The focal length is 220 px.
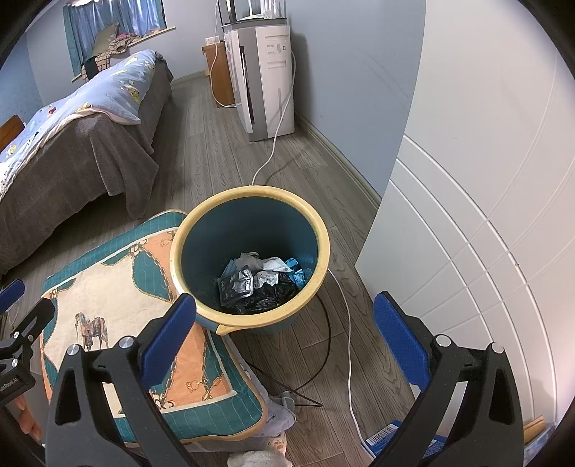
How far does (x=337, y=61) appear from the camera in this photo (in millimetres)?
545

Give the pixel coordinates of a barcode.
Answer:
(381, 434)

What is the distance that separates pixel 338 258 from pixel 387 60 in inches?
21.85

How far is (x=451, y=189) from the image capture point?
0.210m

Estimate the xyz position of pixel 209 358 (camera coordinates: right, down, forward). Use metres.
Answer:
(-0.107, 0.177, 0.269)

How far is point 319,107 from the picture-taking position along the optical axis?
2.642 ft

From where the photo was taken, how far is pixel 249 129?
0.961 meters

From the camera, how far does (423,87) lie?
0.608 feet

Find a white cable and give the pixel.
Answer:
(349, 361)

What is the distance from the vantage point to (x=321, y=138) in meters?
0.881

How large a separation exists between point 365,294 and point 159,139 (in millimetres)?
1417

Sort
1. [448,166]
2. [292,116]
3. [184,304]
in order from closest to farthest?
[184,304]
[448,166]
[292,116]

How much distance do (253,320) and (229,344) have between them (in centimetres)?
12.4

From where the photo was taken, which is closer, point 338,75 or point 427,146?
point 427,146

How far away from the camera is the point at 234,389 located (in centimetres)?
25.8

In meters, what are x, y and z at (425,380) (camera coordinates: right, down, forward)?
(0.048, 0.049, 0.051)

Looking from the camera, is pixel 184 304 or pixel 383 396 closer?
pixel 184 304

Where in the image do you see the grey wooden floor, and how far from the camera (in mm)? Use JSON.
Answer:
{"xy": [222, 144], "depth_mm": 1022}

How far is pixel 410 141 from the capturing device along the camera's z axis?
0.830 feet

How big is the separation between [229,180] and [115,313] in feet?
2.171
